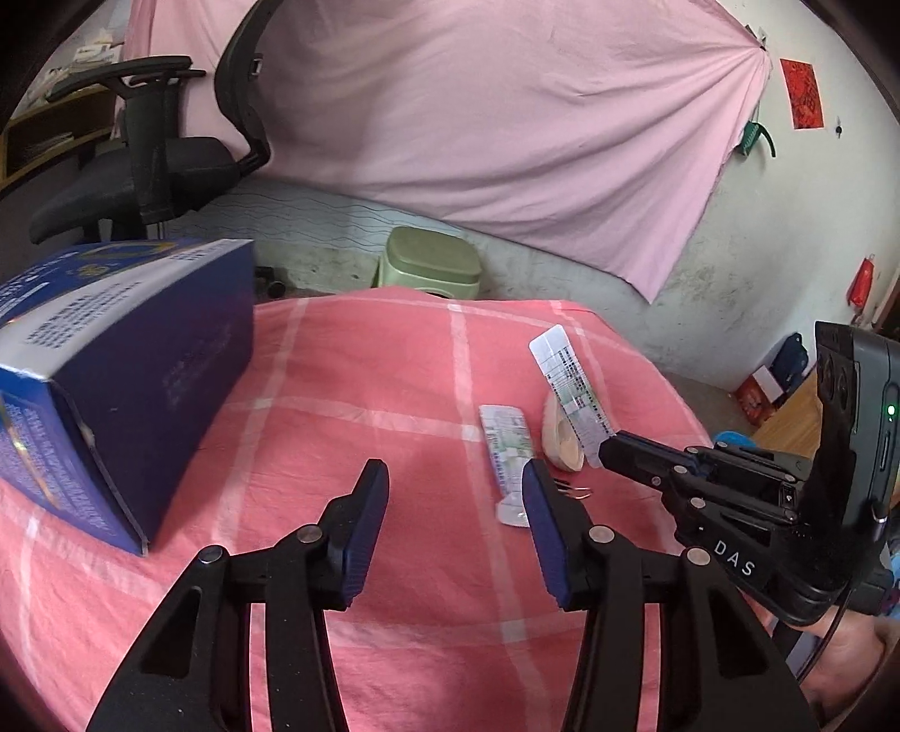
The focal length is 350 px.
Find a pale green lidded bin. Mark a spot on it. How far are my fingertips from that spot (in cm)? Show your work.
Where the fingertips would meet: at (450, 470), depth ≈ 13.1 cm
Pale green lidded bin: at (429, 270), depth ≈ 73.3 cm
Ahead = object depth - fingertip depth = 73.3 - 13.1 = 60.2 cm
Right of the fingertips ≈ -4.7 cm
Down from the fingertips ≈ -27.5 cm
Distance = √(ahead² + right² + down²) = √(60.2² + (-4.7)² + (-27.5)²) = 66.4 cm
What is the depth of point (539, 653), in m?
0.094
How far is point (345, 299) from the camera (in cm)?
21.7
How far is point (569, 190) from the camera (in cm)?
79.7
